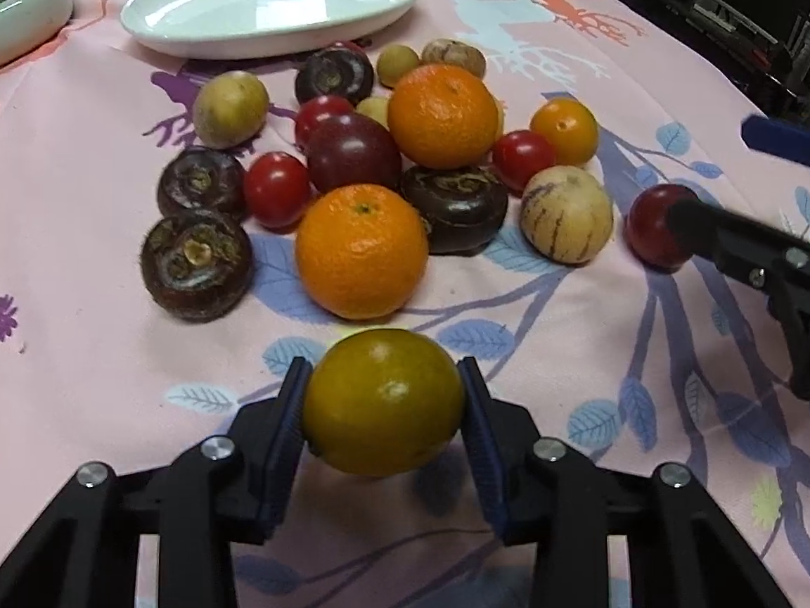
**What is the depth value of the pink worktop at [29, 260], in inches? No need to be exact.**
6

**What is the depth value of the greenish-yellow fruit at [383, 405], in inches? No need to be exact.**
4

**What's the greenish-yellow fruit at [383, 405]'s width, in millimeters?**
38

